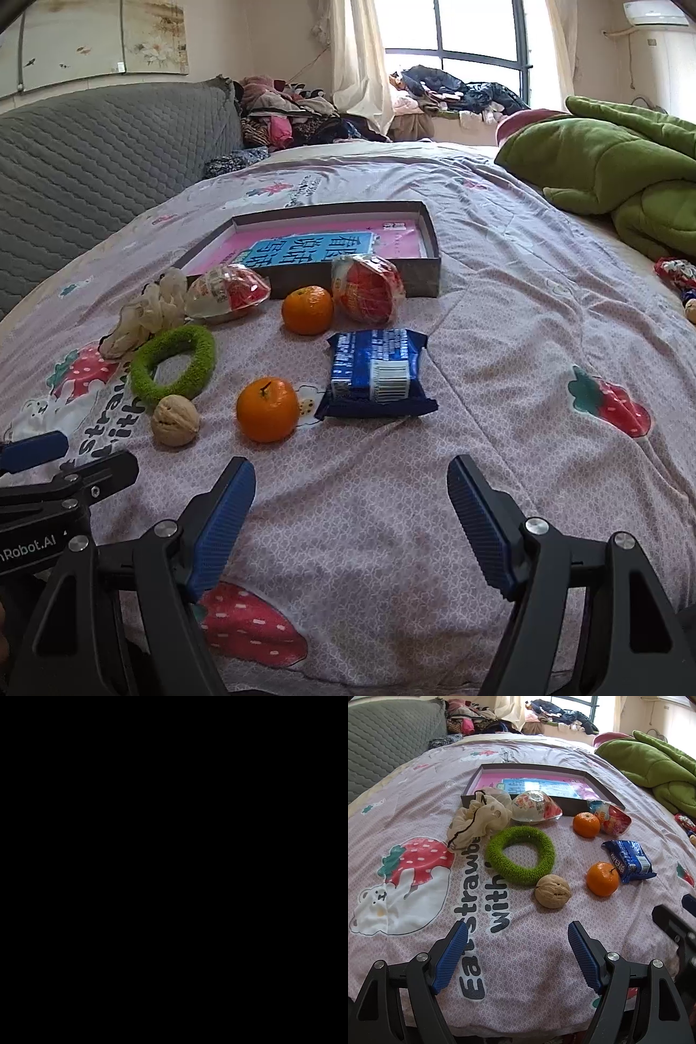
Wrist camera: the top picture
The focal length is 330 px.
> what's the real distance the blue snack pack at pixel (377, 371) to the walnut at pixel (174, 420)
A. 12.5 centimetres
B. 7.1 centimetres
A
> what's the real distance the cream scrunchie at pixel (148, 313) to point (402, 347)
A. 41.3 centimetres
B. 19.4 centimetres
B
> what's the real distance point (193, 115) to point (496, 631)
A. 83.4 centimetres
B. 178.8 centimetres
B
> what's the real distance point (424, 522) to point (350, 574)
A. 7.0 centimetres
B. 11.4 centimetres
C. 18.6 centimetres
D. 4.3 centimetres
D
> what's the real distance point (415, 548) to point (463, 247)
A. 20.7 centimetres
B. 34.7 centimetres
B
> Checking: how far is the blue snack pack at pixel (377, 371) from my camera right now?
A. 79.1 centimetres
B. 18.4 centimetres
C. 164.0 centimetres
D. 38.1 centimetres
B
